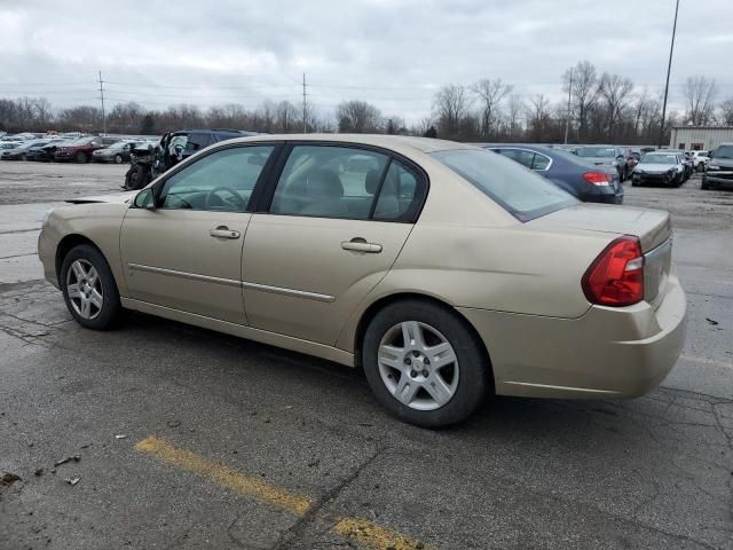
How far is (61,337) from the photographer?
482 centimetres

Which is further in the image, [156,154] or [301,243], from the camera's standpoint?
[156,154]

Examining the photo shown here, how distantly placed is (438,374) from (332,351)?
27.2 inches

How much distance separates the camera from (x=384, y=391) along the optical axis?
3.49 m

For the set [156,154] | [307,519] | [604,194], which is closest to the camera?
[307,519]

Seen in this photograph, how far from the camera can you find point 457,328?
10.3 feet

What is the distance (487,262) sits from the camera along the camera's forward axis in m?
3.03

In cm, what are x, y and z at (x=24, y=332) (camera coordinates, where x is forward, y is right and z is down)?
(492, -275, 46)

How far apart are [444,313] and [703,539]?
147cm

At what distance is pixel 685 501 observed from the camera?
2.74 meters

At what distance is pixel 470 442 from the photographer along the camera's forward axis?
3.26 metres

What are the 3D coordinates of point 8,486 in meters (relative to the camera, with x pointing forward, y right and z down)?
(2.81, -1.64, 0.97)

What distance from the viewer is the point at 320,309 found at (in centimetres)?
358

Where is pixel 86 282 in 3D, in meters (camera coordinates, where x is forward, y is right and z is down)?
(4.95, -2.26, 0.06)

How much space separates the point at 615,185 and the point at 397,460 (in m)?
10.2

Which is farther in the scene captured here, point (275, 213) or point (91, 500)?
point (275, 213)

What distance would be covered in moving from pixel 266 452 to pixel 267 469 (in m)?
0.17

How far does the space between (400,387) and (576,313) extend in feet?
3.53

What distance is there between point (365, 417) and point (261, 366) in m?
1.06

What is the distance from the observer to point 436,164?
11.2 ft

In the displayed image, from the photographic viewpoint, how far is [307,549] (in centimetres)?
241

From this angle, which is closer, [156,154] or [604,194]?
[604,194]

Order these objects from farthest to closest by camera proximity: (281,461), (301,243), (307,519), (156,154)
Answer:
(156,154)
(301,243)
(281,461)
(307,519)
